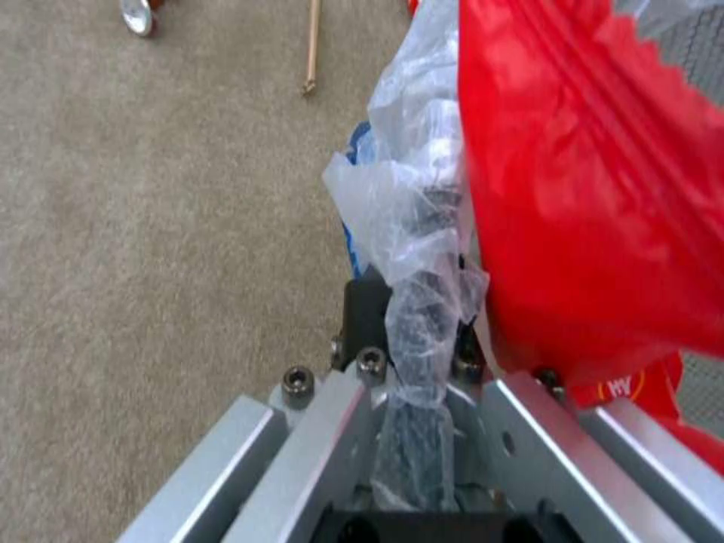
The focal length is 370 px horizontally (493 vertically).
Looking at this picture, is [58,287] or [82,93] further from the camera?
[82,93]

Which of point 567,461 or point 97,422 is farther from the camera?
point 97,422

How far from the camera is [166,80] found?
52.5 centimetres

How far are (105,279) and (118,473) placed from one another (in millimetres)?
164

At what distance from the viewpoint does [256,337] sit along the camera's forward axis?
1.376 feet

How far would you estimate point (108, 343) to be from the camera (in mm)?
394

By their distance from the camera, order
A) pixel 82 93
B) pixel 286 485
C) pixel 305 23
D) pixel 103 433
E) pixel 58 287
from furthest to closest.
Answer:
1. pixel 305 23
2. pixel 82 93
3. pixel 58 287
4. pixel 103 433
5. pixel 286 485

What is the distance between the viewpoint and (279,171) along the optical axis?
0.500m

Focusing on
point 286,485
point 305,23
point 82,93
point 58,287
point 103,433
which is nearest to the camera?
point 286,485

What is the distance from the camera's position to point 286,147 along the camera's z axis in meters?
0.516

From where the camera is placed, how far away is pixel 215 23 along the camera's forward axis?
1.895 feet

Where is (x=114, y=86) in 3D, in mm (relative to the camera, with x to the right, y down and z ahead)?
(-347, -196, 508)

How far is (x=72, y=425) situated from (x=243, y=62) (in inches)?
16.53

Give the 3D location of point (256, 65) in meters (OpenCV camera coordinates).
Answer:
(-0.162, -0.238, 0.559)

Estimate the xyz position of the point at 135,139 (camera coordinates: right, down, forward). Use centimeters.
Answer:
(-30.2, -13.3, 48.4)

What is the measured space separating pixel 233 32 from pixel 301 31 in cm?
10.7

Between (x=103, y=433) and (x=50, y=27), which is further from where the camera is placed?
(x=50, y=27)

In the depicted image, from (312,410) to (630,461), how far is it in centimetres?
6.7

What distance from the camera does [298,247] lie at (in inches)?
18.31

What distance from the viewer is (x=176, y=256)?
438 mm

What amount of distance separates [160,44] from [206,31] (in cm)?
6.9

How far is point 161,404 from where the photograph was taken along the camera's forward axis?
38.1 cm

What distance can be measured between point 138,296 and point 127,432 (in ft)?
0.369
